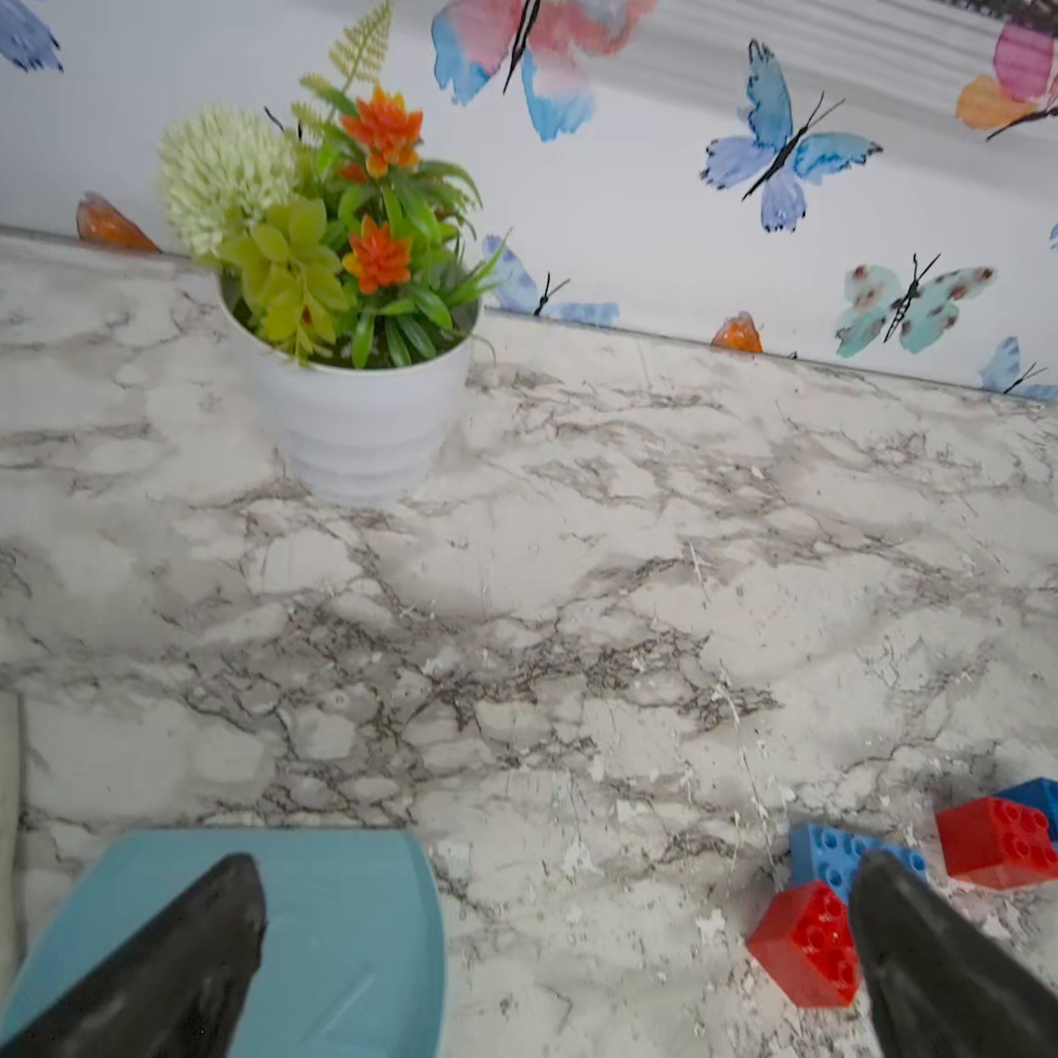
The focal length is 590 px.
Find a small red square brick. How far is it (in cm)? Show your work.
Position in the image: (999, 853)
Opposite edges: (989, 798), (1007, 889)
Size in the image = √((1007 − 989)² + (889 − 798)²) = 93 px
Real size ≈ 4.6 cm
Distance from the camera = focal length × real size ÷ size in the image = 590 × 4.6 ÷ 93 = 29.2 cm
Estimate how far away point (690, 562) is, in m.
0.407
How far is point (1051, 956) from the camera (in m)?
0.315
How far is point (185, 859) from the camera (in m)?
0.250
